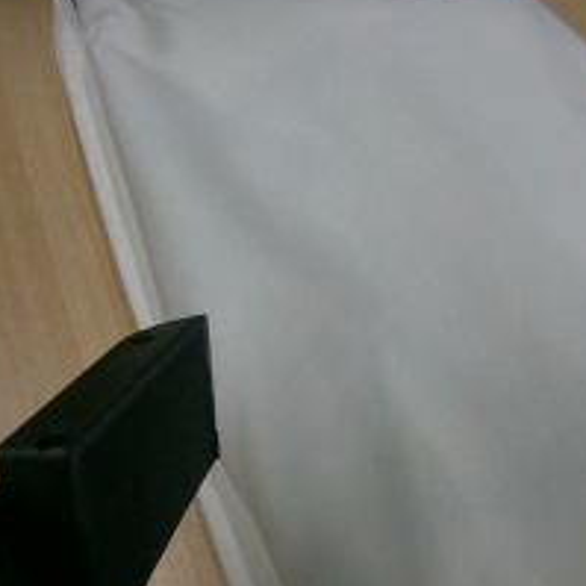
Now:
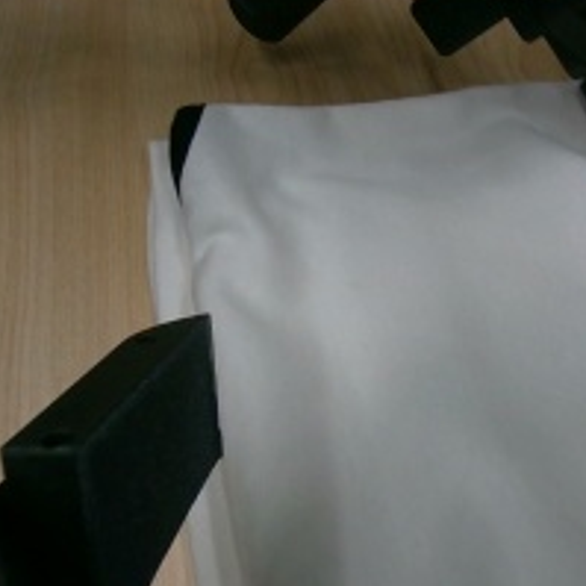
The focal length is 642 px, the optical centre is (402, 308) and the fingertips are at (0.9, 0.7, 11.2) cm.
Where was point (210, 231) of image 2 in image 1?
[98, 15]
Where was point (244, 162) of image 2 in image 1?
out of view
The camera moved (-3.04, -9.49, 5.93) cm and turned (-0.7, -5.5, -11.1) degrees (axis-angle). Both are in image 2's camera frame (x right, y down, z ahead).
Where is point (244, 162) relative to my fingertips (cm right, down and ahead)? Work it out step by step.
In image 1: out of view, so can't triangulate
Estimated depth ≈ 19.0 cm
Right of the camera = (x - centre x) * depth / focal length = (244 - 402) * 19.0 / 642 = -4.7 cm
Down from the camera = (y - centre y) * depth / focal length = (162 - 308) * 19.0 / 642 = -4.3 cm
From the fingertips = (right, down, depth) - fingertips = (-4.7, -4.3, 19.0) - (0.9, 0.7, 11.2) = (-5.6, -5.0, 7.8) cm
Between the fingers? no
